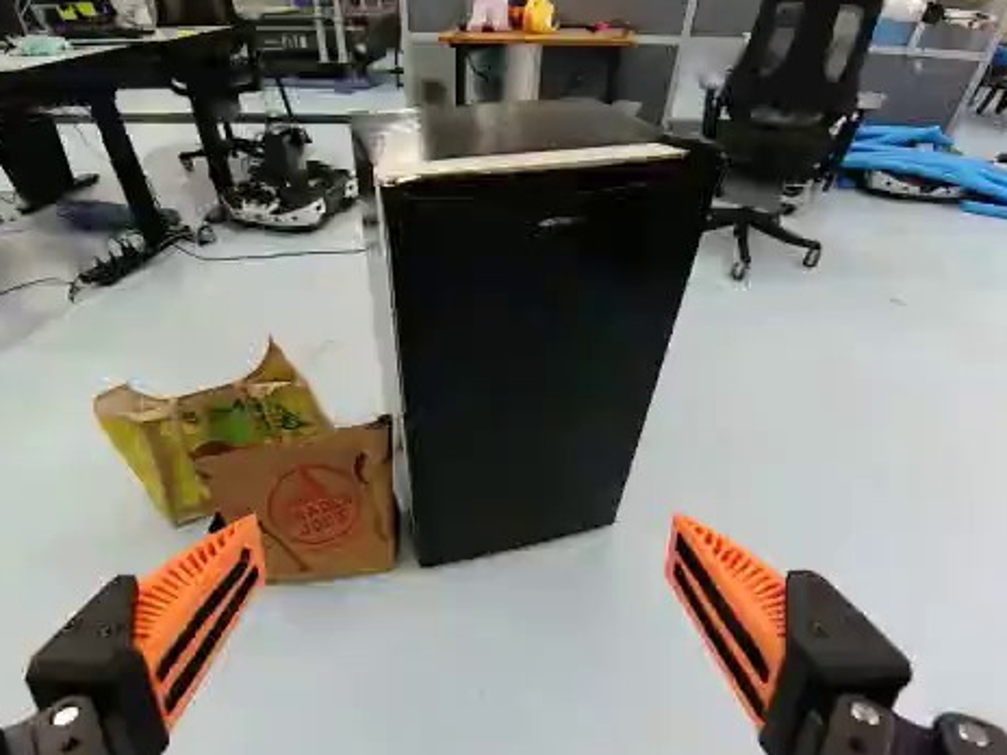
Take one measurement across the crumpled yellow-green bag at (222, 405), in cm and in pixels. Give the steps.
Actual size ≈ 42.6 cm
Edge pixels: (131, 469), (286, 361)
Apparent size = sqrt((286 - 131)^2 + (469 - 361)^2) = 189 px
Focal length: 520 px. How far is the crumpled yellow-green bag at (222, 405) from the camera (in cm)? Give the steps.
Depth = focal length * actual size / apparent size = 520 * 42.6 / 189 = 117.2 cm
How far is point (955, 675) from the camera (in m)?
0.92
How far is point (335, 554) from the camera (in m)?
1.05
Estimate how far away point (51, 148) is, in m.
2.82
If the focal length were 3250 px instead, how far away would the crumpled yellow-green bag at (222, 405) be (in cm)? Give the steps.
Depth = focal length * actual size / apparent size = 3250 * 42.6 / 189 = 732.5 cm
